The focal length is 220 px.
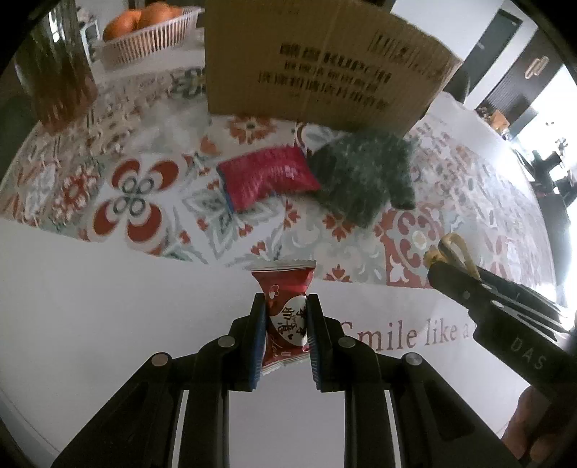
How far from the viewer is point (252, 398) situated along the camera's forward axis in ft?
0.426

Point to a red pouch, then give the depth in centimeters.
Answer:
(263, 176), 16.0 centimeters

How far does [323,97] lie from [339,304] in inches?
7.65

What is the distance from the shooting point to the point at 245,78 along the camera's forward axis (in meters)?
0.163

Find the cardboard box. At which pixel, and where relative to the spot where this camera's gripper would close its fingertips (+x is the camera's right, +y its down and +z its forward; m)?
(317,64), offset (0.028, -0.194, 0.016)

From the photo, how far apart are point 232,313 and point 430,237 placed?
0.680 feet

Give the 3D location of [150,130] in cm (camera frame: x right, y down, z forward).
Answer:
(-15.2, -12.9, 18.9)

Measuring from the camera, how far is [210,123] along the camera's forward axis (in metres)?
0.203

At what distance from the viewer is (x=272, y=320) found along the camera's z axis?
0.343 feet

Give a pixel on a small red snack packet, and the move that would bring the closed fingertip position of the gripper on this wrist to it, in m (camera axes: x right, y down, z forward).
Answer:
(286, 313), offset (0.000, -0.001, -0.024)

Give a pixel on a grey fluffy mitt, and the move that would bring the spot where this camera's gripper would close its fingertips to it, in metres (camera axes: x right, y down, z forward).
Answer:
(360, 176), offset (0.062, -0.091, 0.041)

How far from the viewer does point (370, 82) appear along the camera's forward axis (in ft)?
0.514

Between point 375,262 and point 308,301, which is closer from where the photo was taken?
point 308,301

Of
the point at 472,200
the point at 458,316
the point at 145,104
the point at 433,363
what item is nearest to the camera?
the point at 433,363

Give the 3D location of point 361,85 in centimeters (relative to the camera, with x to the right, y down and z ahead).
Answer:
(7.2, -15.2, 16.3)

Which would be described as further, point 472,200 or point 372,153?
point 472,200

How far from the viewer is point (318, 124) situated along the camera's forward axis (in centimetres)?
22.3

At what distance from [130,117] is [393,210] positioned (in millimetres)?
328

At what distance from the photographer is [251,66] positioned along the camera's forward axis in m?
0.150

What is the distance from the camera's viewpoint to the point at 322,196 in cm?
18.0

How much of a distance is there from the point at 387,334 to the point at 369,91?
225mm
